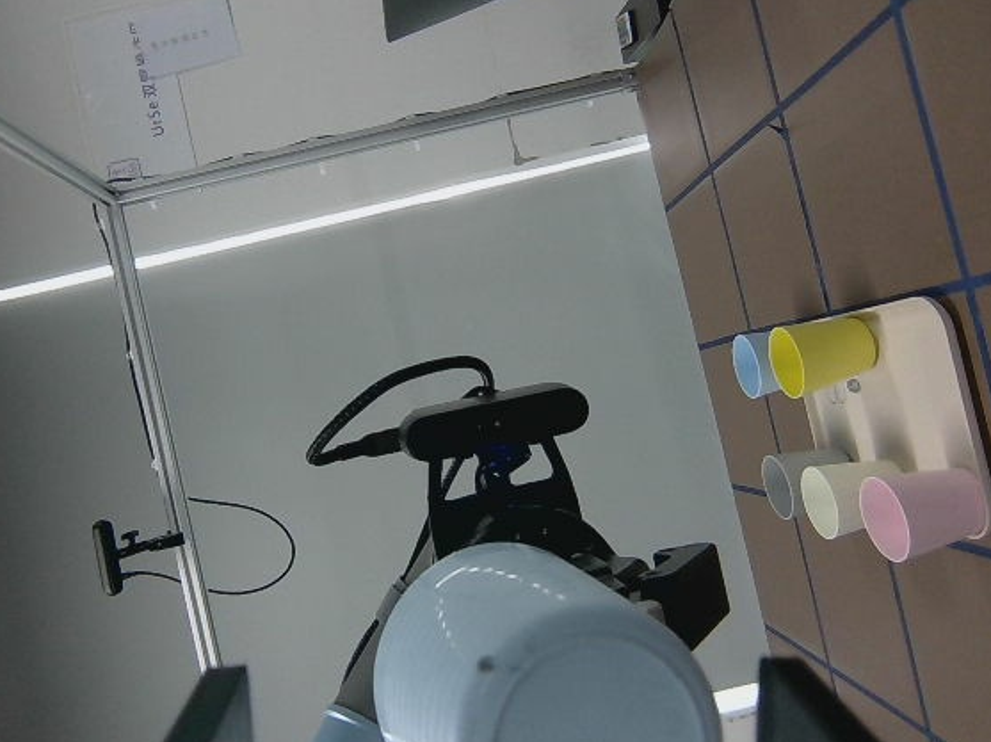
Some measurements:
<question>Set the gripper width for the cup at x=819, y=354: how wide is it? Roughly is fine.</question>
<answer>7 cm</answer>
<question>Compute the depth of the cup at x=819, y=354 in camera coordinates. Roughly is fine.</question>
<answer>84 cm</answer>
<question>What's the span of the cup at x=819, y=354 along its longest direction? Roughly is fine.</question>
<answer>10 cm</answer>
